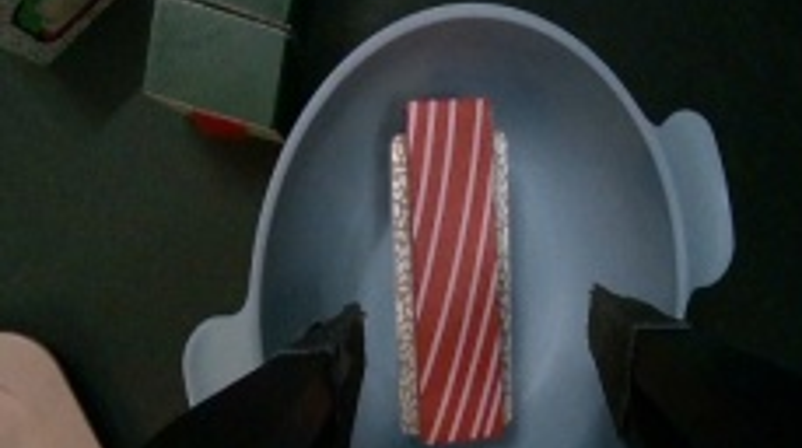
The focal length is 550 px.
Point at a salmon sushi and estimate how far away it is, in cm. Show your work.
Position in the image: (450, 278)
Endpoints: (397, 273), (509, 273)
Span in pixels = 509 - 397 = 112 px
Actual span: about 3.7 cm
Distance from the camera = focal length * actual span / span in pixels = 550 * 3.7 / 112 = 18.2 cm
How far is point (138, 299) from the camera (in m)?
0.181
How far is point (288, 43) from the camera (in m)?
0.153
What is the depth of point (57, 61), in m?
0.175
